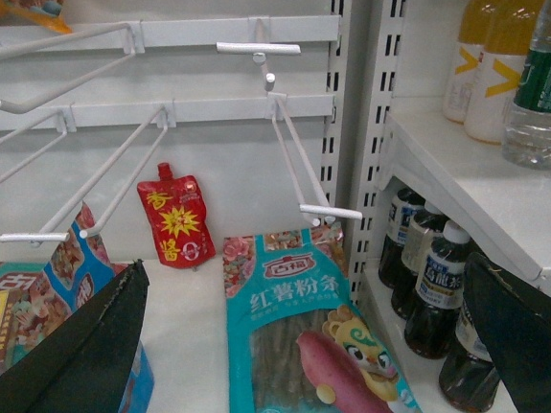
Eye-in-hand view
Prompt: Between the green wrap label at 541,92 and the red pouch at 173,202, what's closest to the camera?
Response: Looks like the green wrap label.

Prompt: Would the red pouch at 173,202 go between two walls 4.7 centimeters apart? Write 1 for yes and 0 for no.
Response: 0

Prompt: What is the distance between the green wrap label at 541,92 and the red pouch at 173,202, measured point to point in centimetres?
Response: I'd say 47.9 centimeters.

